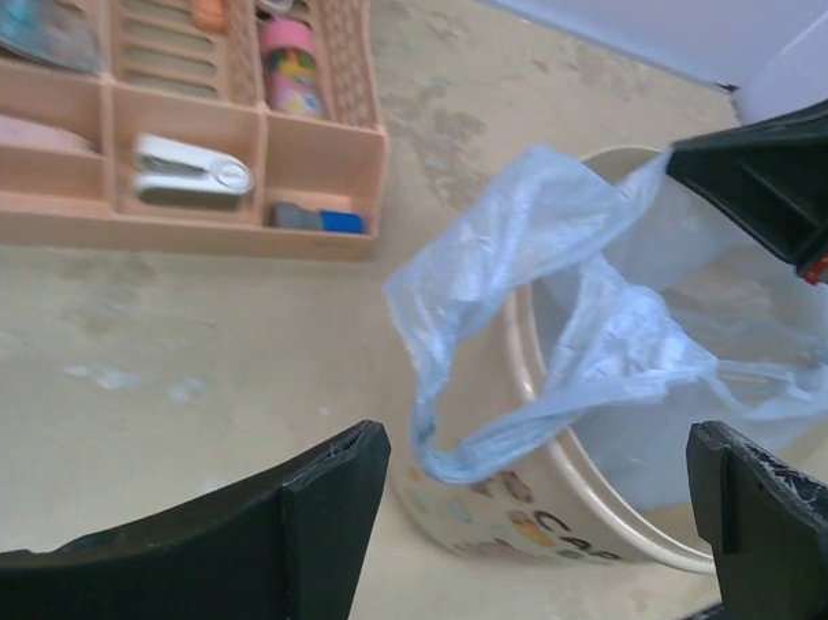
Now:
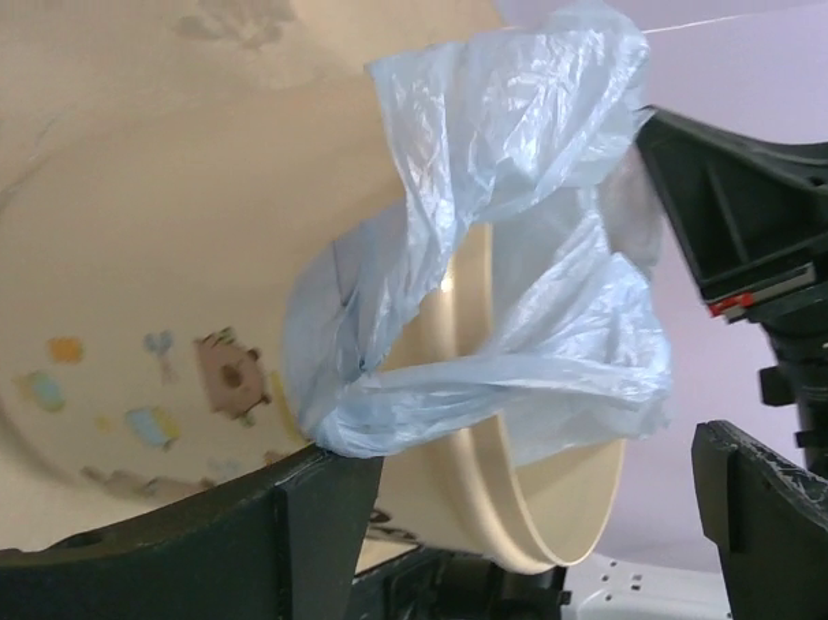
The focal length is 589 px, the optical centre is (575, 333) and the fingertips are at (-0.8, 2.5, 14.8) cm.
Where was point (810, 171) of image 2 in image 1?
out of view
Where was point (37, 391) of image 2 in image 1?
[414, 501]
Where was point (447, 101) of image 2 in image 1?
[421, 284]
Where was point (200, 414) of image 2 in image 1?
[473, 496]
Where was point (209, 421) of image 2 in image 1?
[478, 499]
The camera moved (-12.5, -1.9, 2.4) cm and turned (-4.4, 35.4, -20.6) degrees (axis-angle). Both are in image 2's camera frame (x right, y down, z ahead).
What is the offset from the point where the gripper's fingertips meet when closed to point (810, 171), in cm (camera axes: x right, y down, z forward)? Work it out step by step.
Same point in image 1: out of view, so can't triangulate
Depth by eye ≈ 25.4 cm
Right of the camera = (x − centre x) × depth / focal length = (810 − 575) × 25.4 / 589 = 10.1 cm
Down from the camera = (y − centre y) × depth / focal length = (171 − 333) × 25.4 / 589 = -7.0 cm
From the fingertips = (right, down, depth) − fingertips = (10.1, -7.0, 25.4) − (-0.8, 2.5, 14.8) = (10.9, -9.5, 10.6) cm
Between the fingers? no
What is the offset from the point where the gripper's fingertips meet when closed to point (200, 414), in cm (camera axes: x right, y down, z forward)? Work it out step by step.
Same point in image 1: (473, 496)
Lens distortion: small
Corrected for the turn = (473, 496) rotated by (4.4, -35.4, 20.6) degrees = (-78, 357)
Disparity in x = -78 − 200 = -278 px
Pixels from centre = -78 − 575 = -653 px
Depth = (focal length × move right − pixels from centre × move ahead) / disparity = (589 × (-12.5) − (-653) × 2.4) / (-278) = (-7362.5 − (-1567.2)) / (-278) = -5795.3 / (-278) = 20.8 cm
Right of the camera ≈ -13.4 cm
Down from the camera ≈ 2.9 cm
From the fingertips = (right, down, depth) − fingertips = (-13.4, 2.9, 20.8) − (-0.8, 2.5, 14.8) = (-12.6, 0.4, 6.0) cm
Between the fingers? no
